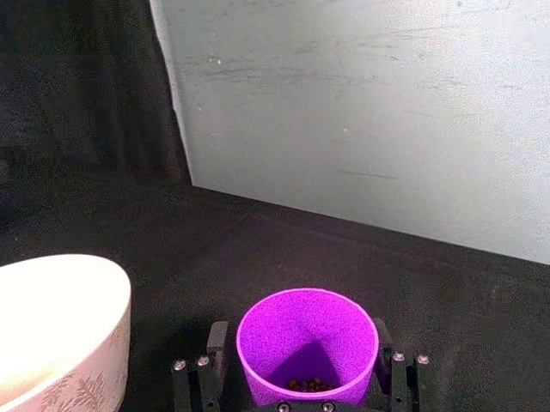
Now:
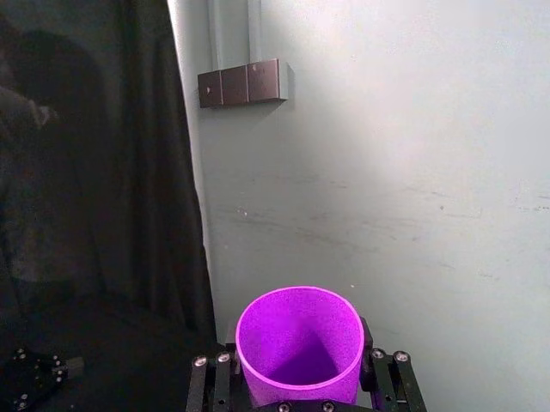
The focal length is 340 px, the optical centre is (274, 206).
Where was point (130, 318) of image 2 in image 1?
[90, 173]
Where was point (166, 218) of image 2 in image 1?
[125, 73]
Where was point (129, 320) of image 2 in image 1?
[89, 174]
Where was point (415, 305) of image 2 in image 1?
[417, 140]
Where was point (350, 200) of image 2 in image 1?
[343, 17]
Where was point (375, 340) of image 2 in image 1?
[370, 190]
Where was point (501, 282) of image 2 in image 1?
[523, 93]
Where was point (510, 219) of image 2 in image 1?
out of view
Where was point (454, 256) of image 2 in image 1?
[468, 68]
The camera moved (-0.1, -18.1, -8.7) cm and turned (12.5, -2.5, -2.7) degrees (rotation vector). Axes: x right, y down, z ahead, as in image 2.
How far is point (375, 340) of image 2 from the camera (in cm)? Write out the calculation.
Match in image 1: (370, 190)
Lens distortion: small
Without the rotation = (370, 190) rotated by (-12.5, 2.5, 2.7) degrees = (387, 270)
Shift in y = 270 - 340 = -70 px
Pixels from centre = 270 - 206 = 64 px
Depth = (focal length * move down - pixels from centre * move ahead) / shift = (340 * (-18.1) - 64 * (-8.7)) / (-70) = (-6154 - (-556.8)) / (-70) = -5597.2 / (-70) = 80.0 cm
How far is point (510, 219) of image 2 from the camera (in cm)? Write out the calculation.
Match in image 1: out of view, so can't triangulate
Estimated depth ≈ 57.5 cm
